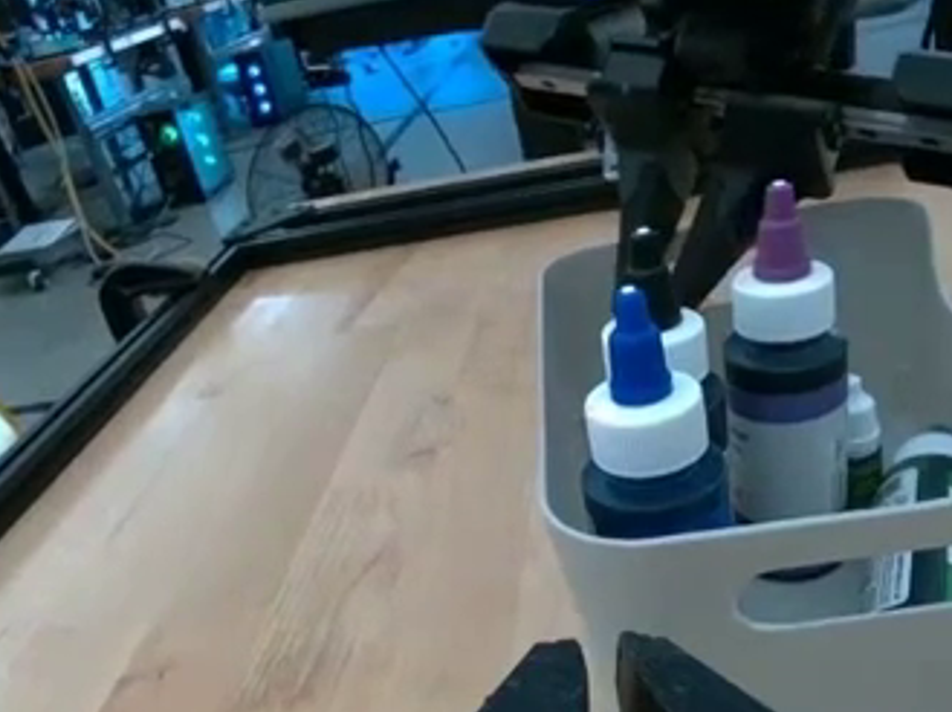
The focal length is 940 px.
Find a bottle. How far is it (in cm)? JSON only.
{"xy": [658, 496], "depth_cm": 21.5}
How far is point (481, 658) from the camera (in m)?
0.30
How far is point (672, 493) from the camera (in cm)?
21.5
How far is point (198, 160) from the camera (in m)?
4.29
